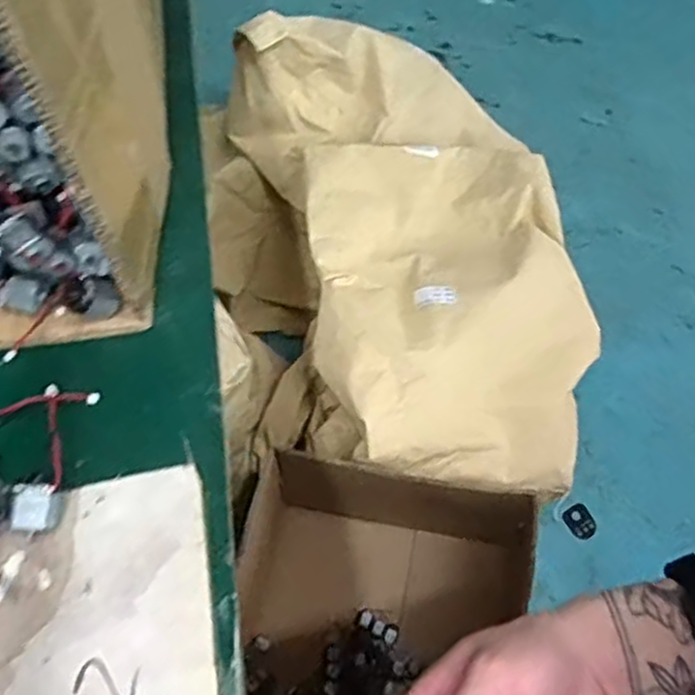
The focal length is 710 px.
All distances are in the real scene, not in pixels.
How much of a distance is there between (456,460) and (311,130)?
0.648m

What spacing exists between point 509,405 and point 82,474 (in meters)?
0.729

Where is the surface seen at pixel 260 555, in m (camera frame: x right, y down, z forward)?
(-0.114, 0.281, 1.028)

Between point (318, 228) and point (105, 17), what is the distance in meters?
0.716

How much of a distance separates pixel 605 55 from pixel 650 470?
1.037 meters

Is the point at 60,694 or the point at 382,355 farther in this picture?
the point at 382,355

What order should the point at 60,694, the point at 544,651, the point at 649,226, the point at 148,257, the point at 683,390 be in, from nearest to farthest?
the point at 60,694 < the point at 544,651 < the point at 148,257 < the point at 683,390 < the point at 649,226

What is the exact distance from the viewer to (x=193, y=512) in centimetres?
35.8

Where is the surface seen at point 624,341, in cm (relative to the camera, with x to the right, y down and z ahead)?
(49.3, -1.1, 122.4)

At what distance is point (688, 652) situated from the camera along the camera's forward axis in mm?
362

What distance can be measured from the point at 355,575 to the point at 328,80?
800 mm

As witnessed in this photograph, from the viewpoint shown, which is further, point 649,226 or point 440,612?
point 649,226

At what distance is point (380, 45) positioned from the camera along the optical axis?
1.236 metres

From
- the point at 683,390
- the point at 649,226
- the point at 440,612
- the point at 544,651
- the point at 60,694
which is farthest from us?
the point at 649,226

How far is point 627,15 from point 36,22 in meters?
1.795

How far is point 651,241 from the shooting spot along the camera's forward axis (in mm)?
1355

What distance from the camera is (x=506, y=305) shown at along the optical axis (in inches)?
41.12

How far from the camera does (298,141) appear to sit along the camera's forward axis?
4.028ft

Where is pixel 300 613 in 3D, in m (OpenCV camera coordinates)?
(-0.059, 0.357, 1.019)

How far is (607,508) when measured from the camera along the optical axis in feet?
3.626

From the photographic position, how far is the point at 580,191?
4.549 feet

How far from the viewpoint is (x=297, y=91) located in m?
1.231

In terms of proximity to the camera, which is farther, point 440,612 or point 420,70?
point 420,70
